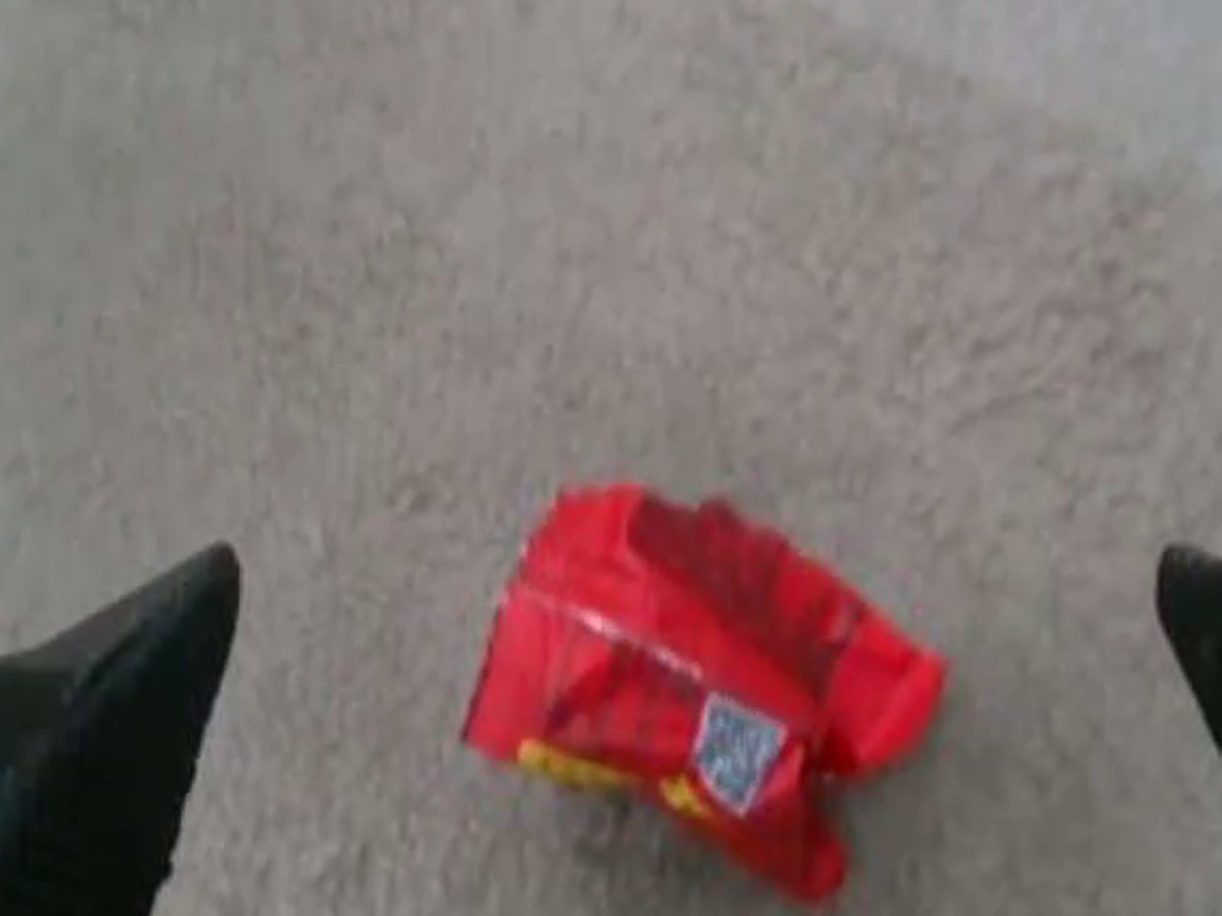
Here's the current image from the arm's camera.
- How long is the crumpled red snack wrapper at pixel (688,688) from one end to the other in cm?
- 7 cm
